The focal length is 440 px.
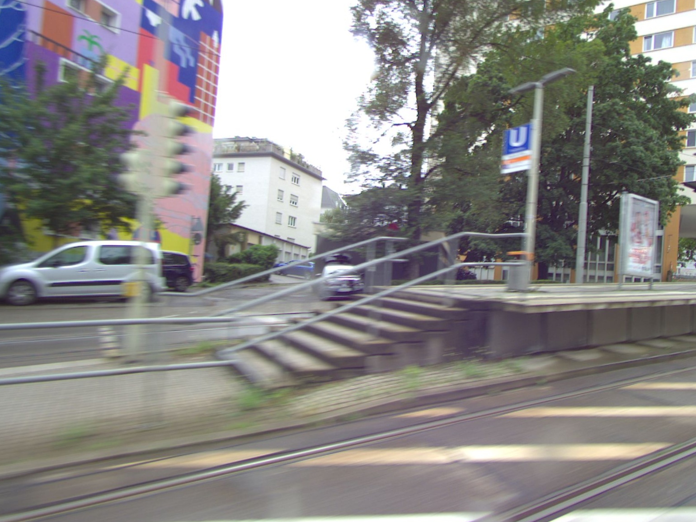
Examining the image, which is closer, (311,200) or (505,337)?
(505,337)

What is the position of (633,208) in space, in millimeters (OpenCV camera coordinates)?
(6951, -1242, 10327)

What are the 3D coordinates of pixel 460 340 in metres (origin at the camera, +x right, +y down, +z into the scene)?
(1.55, 1.04, 5.97)

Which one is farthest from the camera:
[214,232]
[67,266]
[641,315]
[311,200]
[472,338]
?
[311,200]

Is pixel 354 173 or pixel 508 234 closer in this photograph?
pixel 354 173

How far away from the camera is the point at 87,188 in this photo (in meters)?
16.1

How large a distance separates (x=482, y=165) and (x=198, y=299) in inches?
469

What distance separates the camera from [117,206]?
53.6ft

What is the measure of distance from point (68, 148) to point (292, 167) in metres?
44.2

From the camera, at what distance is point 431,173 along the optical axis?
1802 centimetres

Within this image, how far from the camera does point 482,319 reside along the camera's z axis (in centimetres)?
613

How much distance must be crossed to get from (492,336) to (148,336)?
18.8ft

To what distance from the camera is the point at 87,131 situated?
15514mm

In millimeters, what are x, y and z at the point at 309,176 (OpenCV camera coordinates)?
(-5116, -10952, 60749)

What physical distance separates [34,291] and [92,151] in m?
4.22

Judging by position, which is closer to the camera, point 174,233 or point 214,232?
point 174,233

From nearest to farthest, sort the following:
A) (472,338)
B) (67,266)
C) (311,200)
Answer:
(472,338) < (67,266) < (311,200)

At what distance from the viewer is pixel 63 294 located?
13.2 meters

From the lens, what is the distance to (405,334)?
18.4 feet

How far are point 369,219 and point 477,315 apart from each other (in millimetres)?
11702

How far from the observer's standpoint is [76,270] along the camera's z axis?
507 inches

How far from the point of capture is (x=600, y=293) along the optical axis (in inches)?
253

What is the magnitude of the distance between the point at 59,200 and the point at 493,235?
69.9 feet
